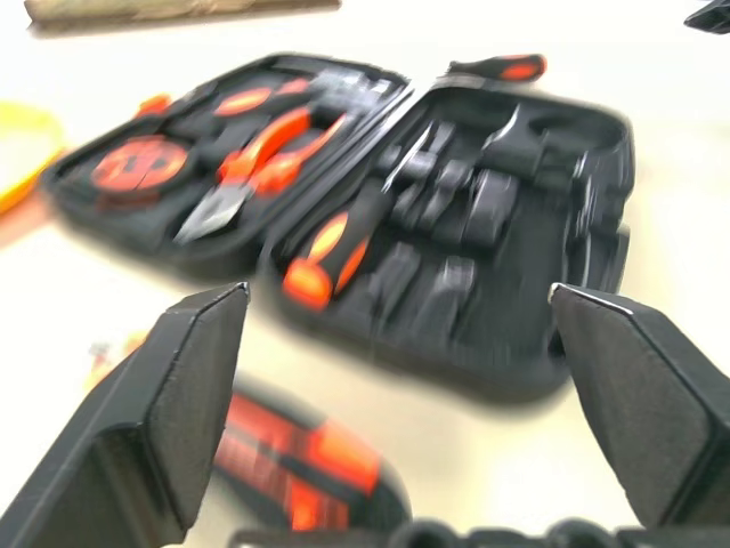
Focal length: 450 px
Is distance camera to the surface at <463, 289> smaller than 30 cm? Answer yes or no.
yes
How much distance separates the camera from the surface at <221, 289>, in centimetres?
9.6 cm
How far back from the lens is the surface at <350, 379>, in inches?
7.3 in
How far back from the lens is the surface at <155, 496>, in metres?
0.064 m
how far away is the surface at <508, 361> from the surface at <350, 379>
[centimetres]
6.3 cm
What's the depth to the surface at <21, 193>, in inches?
11.1 in
